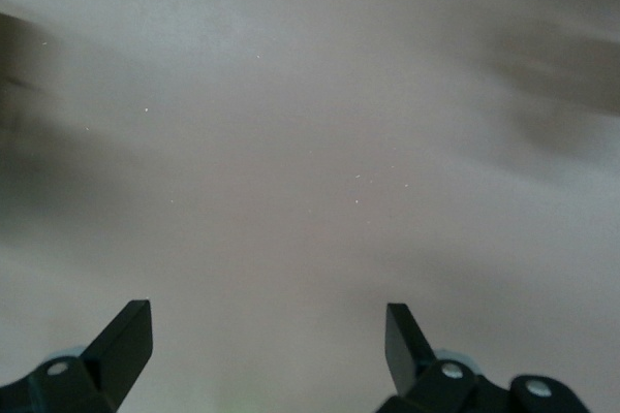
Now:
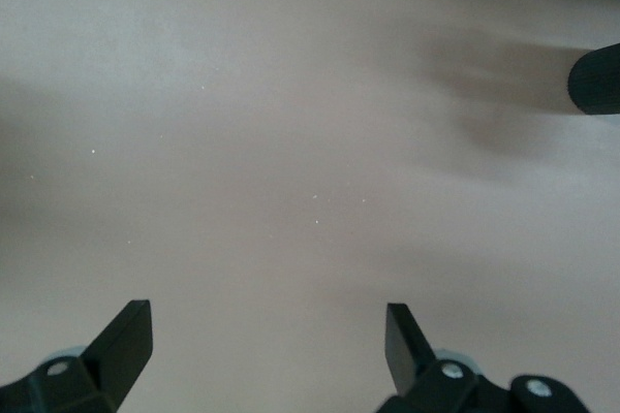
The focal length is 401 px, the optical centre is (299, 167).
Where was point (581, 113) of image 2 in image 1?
out of view
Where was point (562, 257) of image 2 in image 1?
[606, 266]
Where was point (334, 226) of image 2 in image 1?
[373, 208]
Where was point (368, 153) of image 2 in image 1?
[417, 138]
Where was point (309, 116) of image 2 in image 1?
[361, 95]
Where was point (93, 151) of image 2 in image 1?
[146, 109]
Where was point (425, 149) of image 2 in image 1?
[476, 140]
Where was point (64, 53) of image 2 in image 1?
[127, 10]
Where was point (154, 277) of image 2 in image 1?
[193, 237]
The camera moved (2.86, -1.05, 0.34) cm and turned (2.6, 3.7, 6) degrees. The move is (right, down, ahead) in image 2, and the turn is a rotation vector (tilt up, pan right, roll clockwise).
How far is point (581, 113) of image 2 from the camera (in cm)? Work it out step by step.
Match in image 1: out of view, so can't triangulate
Depth by eye ≈ 59.5 cm
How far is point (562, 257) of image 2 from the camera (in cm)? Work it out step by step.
Match in image 1: (606, 266)
Lens distortion: small
With the camera's turn undone = (606, 266) rotated by (-2.6, -3.7, -6) degrees = (579, 250)
Shift in x = 579 − 562 = 17 px
Pixels from centre = 579 − 299 = 280 px
Depth = (focal length × move right − pixels from centre × move ahead) / shift = (401 × 2.86 − 280 × 0.34) / 17 = (1146.86 − 95.2) / 17 = 1051.66 / 17 = 61.9 cm
